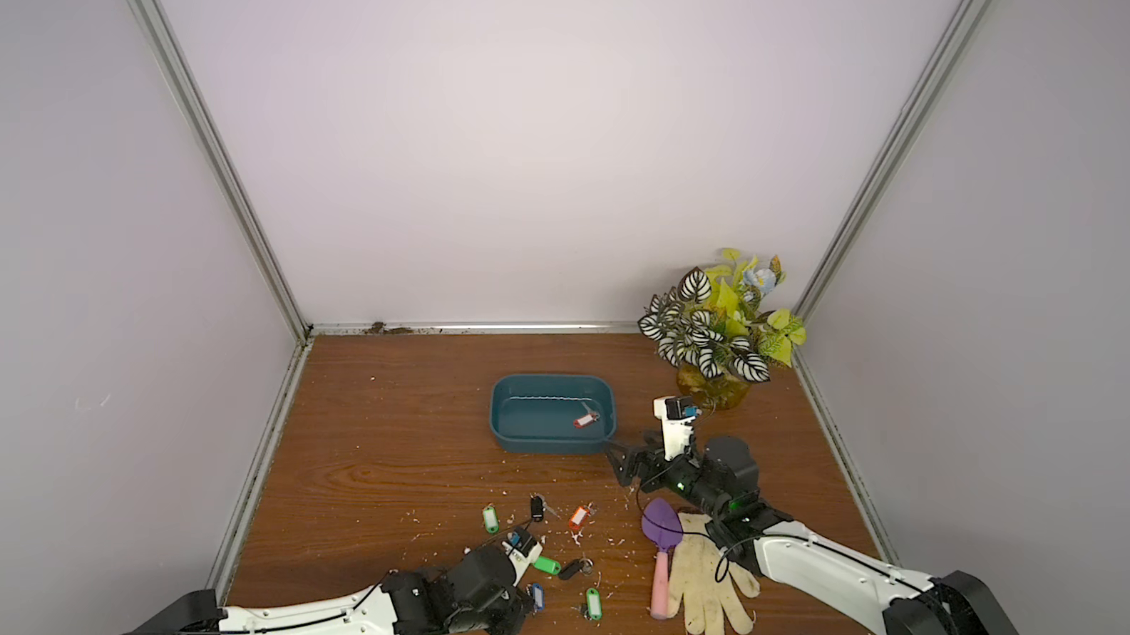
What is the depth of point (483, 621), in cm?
68.3
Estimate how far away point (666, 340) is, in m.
0.962
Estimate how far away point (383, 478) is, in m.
0.996
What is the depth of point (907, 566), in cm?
91.4
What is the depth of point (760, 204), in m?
1.018
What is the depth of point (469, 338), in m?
1.235
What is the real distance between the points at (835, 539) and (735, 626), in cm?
32.3
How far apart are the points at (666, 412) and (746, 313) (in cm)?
36.1
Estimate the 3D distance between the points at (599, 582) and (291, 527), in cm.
55.5
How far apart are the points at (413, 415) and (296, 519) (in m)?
0.299
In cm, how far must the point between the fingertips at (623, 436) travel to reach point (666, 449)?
10.3
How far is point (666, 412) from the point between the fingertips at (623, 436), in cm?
11.2
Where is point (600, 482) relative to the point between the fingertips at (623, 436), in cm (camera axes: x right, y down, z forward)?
-1.6, 10.3, 13.4
